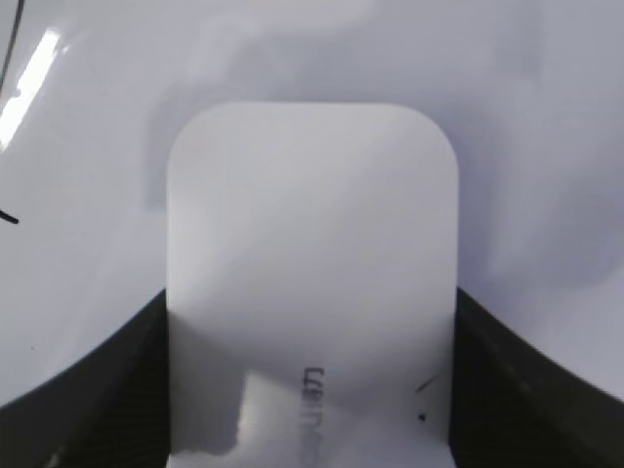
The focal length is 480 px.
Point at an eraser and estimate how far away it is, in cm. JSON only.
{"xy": [313, 272], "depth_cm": 10.0}
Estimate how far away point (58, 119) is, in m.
0.126
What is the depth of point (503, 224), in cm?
13.0
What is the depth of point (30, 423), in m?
0.066
